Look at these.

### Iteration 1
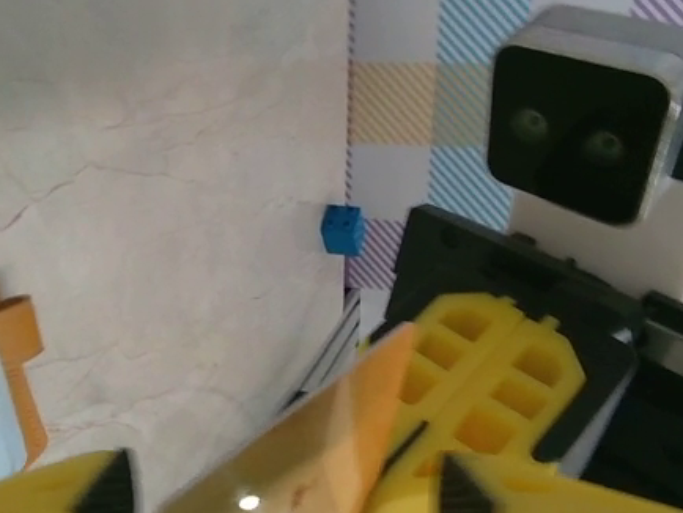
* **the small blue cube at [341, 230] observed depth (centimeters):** 57.7

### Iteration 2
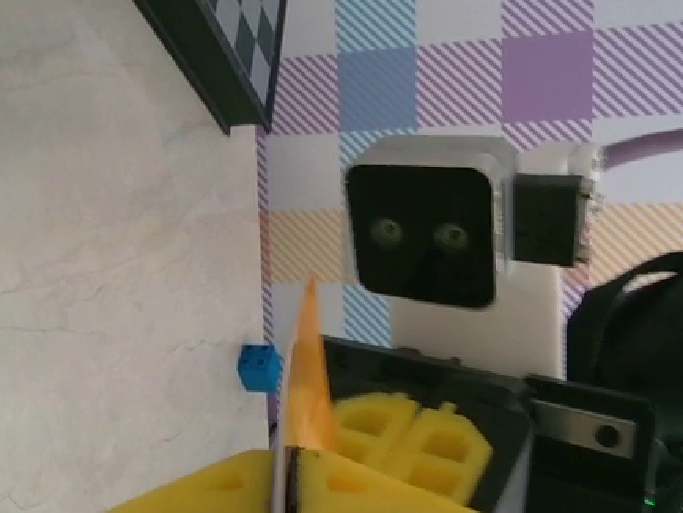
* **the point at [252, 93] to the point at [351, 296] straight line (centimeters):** 29.6
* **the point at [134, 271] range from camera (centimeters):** 40.7
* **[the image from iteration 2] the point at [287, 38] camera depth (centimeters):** 70.4
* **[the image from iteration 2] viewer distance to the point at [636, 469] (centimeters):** 16.5
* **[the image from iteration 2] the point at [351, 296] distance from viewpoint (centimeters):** 73.1
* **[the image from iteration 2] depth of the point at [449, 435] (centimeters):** 14.6
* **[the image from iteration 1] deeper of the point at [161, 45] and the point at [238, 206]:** point at [238, 206]
